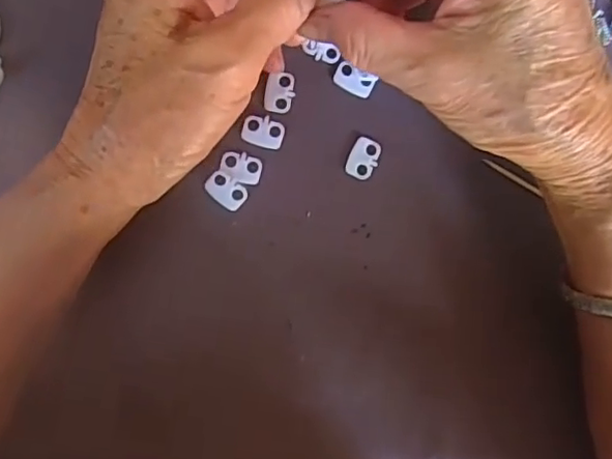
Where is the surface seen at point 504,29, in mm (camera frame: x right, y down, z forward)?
(65, -66, 205)

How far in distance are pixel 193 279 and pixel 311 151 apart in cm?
7.8

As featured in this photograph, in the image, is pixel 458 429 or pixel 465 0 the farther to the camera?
pixel 458 429

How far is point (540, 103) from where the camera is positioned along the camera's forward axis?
0.697 feet

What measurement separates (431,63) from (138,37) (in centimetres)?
10.0

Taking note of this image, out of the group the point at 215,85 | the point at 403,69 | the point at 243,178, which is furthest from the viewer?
the point at 243,178

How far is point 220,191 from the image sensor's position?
0.896ft

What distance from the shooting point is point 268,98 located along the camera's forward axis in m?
0.28

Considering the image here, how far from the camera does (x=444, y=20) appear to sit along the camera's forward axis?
21.5cm

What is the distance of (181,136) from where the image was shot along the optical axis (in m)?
0.20

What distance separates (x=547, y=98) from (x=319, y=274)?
12.5 cm

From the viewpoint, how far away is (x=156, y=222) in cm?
26.8

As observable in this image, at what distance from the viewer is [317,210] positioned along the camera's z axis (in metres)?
0.28

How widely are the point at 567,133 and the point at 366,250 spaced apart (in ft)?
0.35

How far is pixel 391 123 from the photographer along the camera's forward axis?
286 mm

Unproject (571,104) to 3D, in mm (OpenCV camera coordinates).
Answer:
(89, -43, 213)

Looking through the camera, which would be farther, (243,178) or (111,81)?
(243,178)

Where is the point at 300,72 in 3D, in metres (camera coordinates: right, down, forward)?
(-0.002, -0.072, 0.278)

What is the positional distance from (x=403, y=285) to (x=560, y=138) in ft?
0.35

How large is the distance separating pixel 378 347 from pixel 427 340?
0.078 ft

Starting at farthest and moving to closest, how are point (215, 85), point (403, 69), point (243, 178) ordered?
1. point (243, 178)
2. point (403, 69)
3. point (215, 85)

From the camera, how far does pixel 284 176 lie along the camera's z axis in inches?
11.03

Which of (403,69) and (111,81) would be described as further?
(403,69)
